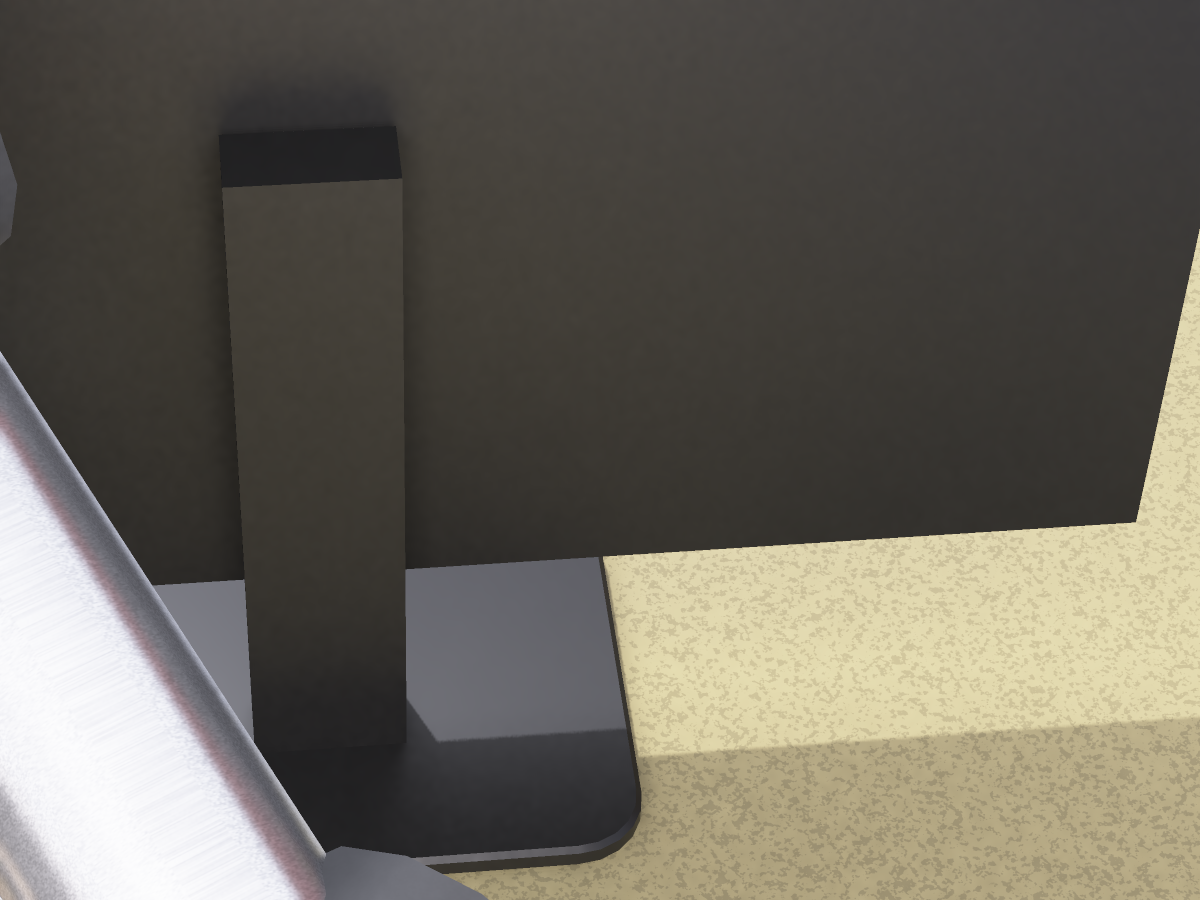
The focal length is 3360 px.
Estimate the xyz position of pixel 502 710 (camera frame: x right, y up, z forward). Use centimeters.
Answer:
(-3.6, -9.6, 123.3)

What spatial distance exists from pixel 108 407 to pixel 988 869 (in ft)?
1.163

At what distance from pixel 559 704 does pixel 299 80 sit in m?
0.302

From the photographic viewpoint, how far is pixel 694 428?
116.1 cm

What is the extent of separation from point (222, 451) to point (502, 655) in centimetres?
16.3

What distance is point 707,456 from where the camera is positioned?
1171mm

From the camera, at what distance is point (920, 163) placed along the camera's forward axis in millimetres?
1086

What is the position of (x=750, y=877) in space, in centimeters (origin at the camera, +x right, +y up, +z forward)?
(5.4, -15.2, 119.6)

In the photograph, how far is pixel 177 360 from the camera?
110.8 centimetres

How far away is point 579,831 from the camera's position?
119.5cm

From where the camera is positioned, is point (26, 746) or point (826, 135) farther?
point (826, 135)

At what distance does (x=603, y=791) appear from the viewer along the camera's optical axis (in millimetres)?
1208

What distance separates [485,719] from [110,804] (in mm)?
477

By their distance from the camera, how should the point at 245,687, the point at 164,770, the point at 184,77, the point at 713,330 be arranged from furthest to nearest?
the point at 245,687 > the point at 713,330 > the point at 184,77 > the point at 164,770

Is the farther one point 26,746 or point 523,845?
point 523,845

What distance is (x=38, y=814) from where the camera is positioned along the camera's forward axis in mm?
762

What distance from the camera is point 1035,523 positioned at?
1.217 meters
